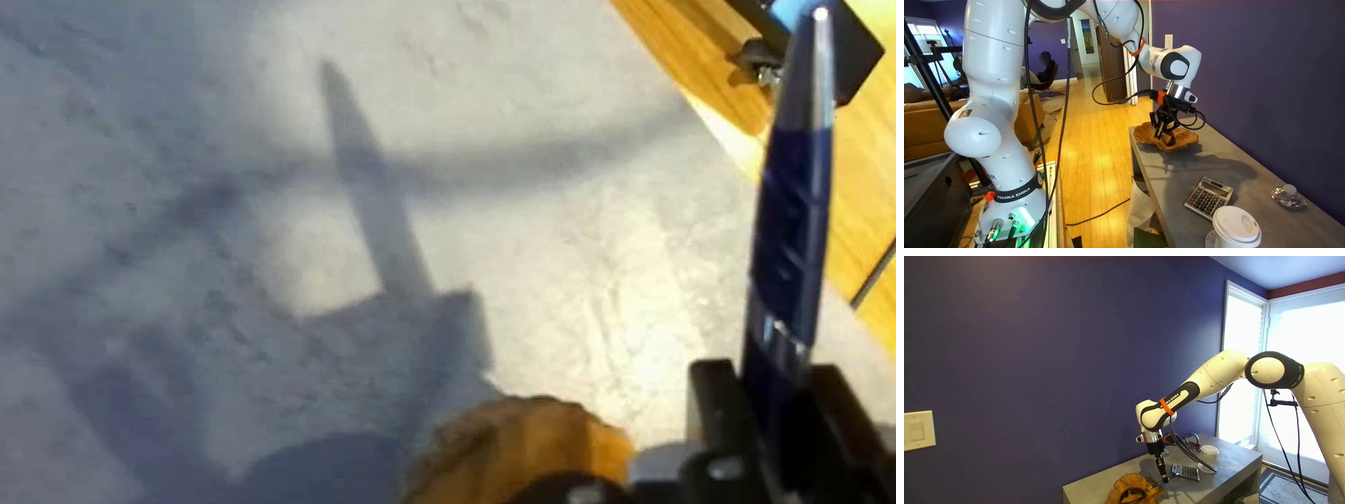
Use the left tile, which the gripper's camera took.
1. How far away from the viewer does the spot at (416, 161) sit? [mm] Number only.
264
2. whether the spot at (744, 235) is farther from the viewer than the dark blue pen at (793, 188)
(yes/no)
Yes
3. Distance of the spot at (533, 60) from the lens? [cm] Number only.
26.8
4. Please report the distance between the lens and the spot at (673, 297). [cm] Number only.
27.4
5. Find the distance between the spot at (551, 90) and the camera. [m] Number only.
0.269
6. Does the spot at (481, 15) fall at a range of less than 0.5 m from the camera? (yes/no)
Yes
